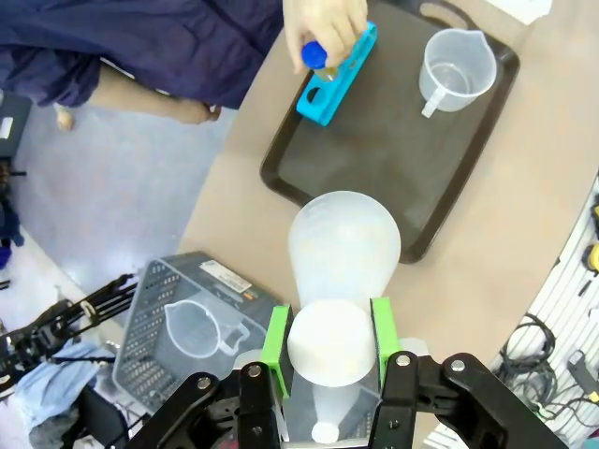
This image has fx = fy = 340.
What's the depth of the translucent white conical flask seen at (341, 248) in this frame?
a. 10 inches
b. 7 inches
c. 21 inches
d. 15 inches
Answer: b.
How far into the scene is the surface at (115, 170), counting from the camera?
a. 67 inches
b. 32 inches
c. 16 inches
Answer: a.
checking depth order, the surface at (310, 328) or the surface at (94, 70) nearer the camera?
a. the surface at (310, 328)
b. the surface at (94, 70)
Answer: a.
